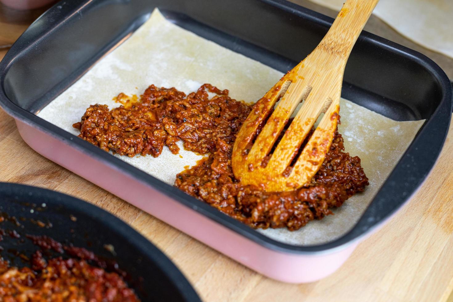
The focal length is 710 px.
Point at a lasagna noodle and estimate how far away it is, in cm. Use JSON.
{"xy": [244, 83], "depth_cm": 50.5}
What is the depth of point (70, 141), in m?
0.41
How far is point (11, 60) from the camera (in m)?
0.45
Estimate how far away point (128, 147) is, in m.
0.45
